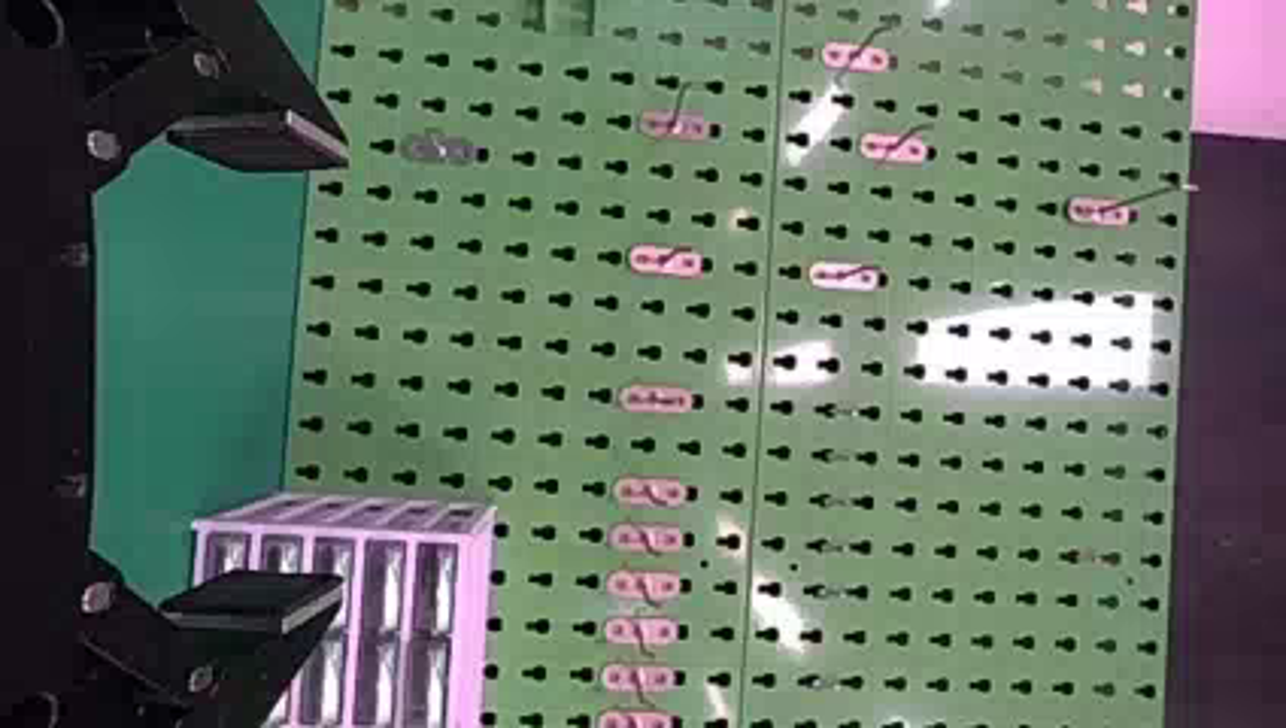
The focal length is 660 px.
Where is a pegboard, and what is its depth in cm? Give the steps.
Pixel: (914, 456)
Opposite edges: (298, 363), (1175, 363)
Size in the image = 1175 − 298 = 877 px
True size ≈ 96.6 cm
Distance from the camera = focal length × true size / size in the image = 660 × 96.6 / 877 = 72.7 cm
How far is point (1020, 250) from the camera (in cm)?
73.2
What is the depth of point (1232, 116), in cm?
79.2
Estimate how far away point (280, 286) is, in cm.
63.6
